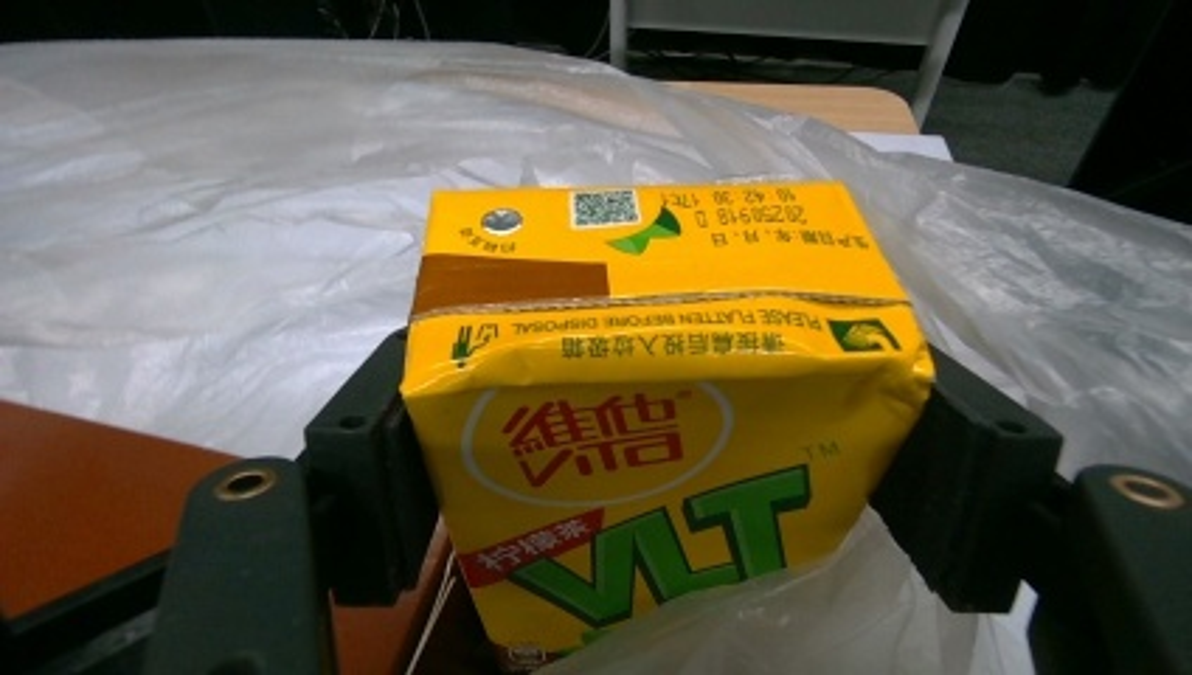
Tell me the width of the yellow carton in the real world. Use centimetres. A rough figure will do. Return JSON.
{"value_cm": 6}
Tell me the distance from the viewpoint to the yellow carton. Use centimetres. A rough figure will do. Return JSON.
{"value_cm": 6}
